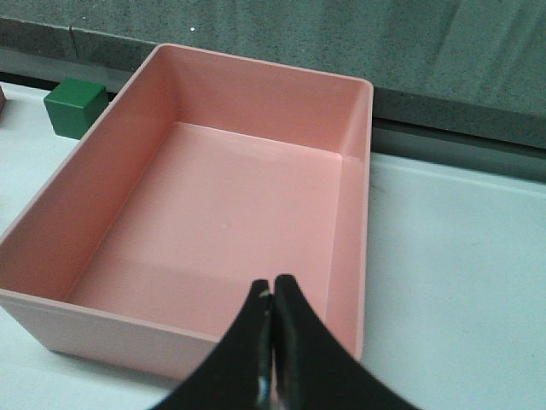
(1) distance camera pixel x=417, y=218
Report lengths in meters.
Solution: 0.468 meters.
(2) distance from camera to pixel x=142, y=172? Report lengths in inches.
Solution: 18.3 inches.
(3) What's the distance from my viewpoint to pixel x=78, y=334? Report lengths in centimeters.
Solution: 28.4 centimeters.
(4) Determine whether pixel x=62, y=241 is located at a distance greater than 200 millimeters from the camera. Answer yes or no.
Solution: Yes.
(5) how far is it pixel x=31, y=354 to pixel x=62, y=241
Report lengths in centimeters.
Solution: 8.7 centimeters.
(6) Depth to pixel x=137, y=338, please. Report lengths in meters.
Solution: 0.267 meters.
